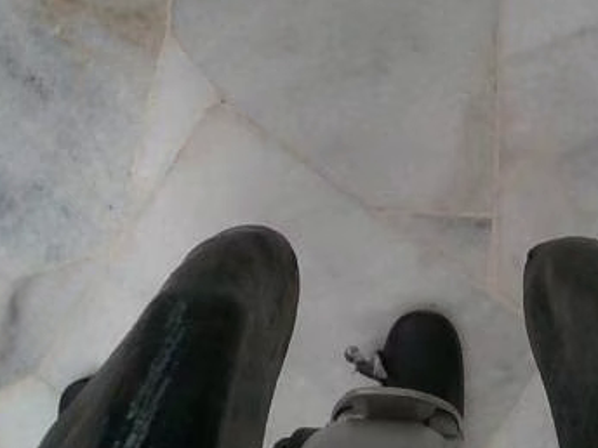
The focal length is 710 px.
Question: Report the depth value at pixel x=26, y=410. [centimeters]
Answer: I'd estimate 71.0 centimeters.

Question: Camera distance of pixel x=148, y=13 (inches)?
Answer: It's about 27.7 inches away.

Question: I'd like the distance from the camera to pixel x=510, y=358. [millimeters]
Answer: Pixel x=510, y=358 sits about 610 millimeters away.

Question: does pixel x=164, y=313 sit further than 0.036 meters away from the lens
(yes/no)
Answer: Yes.

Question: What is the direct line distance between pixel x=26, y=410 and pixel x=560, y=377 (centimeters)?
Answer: Estimated: 70.8 centimeters.

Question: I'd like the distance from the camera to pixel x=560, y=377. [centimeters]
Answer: 8.4 centimeters or so.

